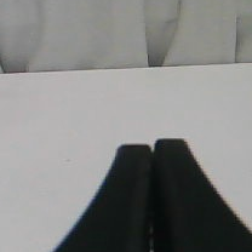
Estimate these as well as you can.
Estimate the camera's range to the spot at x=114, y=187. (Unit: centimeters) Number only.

10.6

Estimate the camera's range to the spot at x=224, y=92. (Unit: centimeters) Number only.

69.6

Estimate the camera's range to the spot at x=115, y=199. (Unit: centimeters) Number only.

10.1

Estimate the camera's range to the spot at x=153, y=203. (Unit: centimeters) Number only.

11.2

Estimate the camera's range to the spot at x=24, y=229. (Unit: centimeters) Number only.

49.1

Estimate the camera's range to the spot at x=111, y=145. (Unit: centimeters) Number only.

59.5

